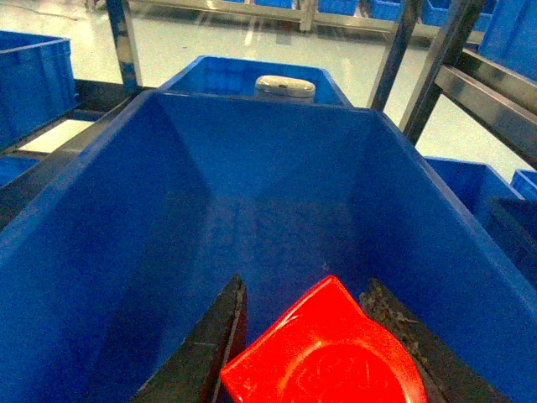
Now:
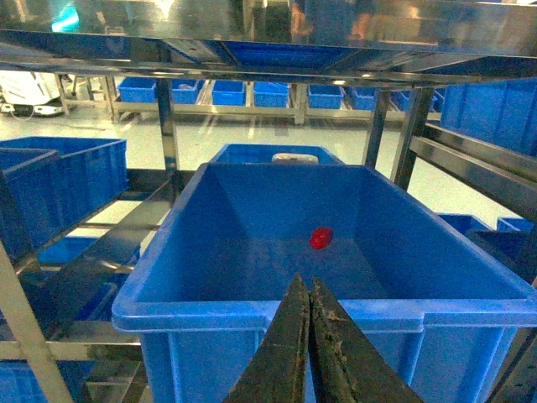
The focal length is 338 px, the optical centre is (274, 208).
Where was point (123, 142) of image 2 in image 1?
[65, 42]
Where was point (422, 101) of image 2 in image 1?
[464, 18]
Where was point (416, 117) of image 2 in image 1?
[452, 40]
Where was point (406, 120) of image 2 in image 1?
[438, 40]
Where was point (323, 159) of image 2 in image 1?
[321, 89]
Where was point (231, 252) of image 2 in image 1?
[184, 215]
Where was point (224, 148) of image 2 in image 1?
[195, 62]
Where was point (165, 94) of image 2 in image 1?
out of view
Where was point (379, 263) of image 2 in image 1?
[375, 252]
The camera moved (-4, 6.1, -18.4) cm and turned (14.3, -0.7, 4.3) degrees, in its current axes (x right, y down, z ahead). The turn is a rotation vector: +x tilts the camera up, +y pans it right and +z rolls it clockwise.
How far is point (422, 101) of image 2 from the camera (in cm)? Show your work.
In image 1: (464, 18)
Lens distortion: small
With the camera's turn undone = (464, 18) rotated by (-14.3, 0.7, -4.3) degrees = (439, 104)
Parallax in x = 439 - 422 = 17 px
Pixels from centre = 439 - 274 = 165 px
Depth = (focal length · move right - pixels from centre · move ahead) / parallax = (338 · (-4) - 165 · (-18.4)) / 17 = (-1352 - (-3036)) / 17 = 1684 / 17 = 99.1 cm
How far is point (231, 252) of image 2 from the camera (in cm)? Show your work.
In image 1: (184, 215)
Lens distortion: small
With the camera's turn undone = (184, 215) rotated by (-14.3, 0.7, -4.3) degrees = (189, 308)
Parallax in y = 308 - 252 = 56 px
Pixels from centre = 308 - 208 = 100 px
Depth = (focal length · move down - pixels from centre · move ahead) / parallax = (338 · 6.1 - 100 · (-18.4)) / 56 = (2061.8 - (-1840)) / 56 = 3901.8 / 56 = 69.7 cm
